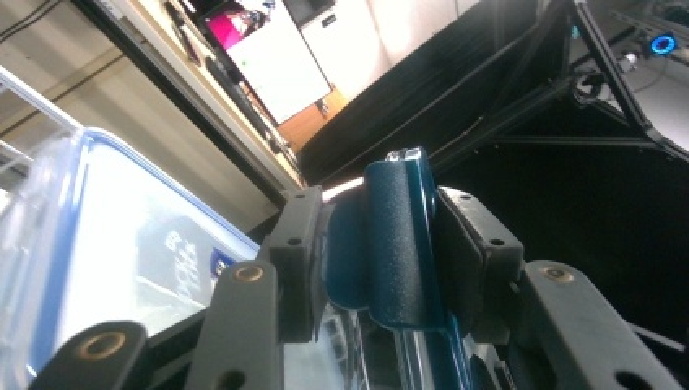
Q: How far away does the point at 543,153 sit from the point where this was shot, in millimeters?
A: 1466 mm
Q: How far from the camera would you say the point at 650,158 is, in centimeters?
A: 126.9 cm
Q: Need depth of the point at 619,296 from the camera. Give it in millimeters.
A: 1295 mm
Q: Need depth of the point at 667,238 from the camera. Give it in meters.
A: 1.227 m
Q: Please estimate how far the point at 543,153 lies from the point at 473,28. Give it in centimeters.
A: 82.7 cm
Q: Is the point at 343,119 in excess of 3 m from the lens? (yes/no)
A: No
